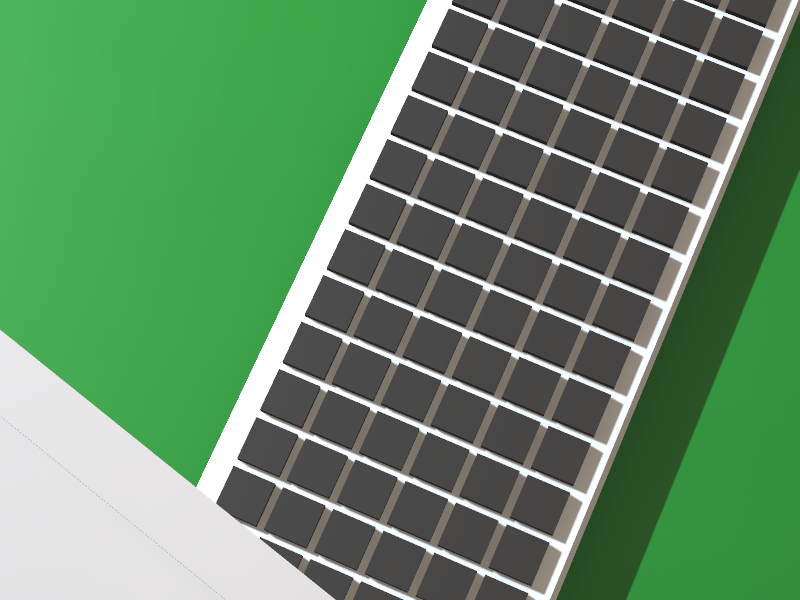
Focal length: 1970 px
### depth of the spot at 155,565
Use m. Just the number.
0.283

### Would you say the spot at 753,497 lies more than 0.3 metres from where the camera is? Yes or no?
yes

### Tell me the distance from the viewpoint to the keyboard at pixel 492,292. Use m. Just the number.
0.703

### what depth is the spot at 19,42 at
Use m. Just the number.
0.751

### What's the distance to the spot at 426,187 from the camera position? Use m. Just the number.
0.715

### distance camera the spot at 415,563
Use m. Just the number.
0.675

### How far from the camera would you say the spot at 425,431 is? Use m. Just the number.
0.691

